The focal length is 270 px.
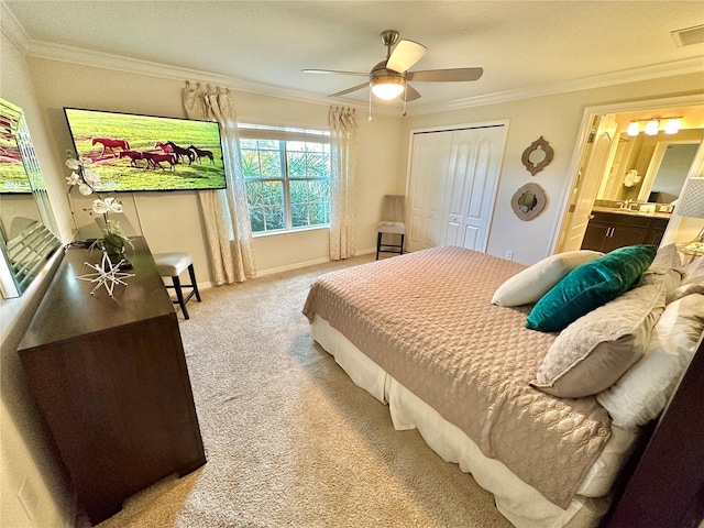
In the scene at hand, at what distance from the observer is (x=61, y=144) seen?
2.35m

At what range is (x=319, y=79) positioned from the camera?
9.29ft

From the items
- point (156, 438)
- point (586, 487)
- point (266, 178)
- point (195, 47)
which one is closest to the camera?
point (586, 487)

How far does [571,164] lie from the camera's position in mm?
2887

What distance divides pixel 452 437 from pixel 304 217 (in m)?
3.33

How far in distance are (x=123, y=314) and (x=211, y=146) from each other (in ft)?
7.91

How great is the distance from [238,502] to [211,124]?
124 inches

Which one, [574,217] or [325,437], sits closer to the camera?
[325,437]

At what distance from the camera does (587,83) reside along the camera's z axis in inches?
104

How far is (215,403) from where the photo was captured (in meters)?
1.73

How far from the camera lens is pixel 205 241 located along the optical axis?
3.19m

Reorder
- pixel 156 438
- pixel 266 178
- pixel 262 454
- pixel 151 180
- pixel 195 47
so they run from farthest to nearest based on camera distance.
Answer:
1. pixel 266 178
2. pixel 151 180
3. pixel 195 47
4. pixel 262 454
5. pixel 156 438

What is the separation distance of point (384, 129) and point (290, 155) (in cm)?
162

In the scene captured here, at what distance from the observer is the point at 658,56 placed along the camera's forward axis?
2.09 meters

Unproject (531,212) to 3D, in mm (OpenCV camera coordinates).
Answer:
(2146, -610, 3246)

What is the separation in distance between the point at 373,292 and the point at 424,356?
0.63 meters

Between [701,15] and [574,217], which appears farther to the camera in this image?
[574,217]

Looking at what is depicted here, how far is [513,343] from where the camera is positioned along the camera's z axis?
1.33 meters

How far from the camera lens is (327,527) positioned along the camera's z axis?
3.71ft

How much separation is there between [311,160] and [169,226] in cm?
197

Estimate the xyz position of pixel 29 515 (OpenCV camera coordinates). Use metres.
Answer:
(-1.02, 0.79, 0.86)

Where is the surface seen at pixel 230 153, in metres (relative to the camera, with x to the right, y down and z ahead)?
(-1.35, -1.23, 3.03)

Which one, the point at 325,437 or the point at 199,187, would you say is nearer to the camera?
the point at 325,437
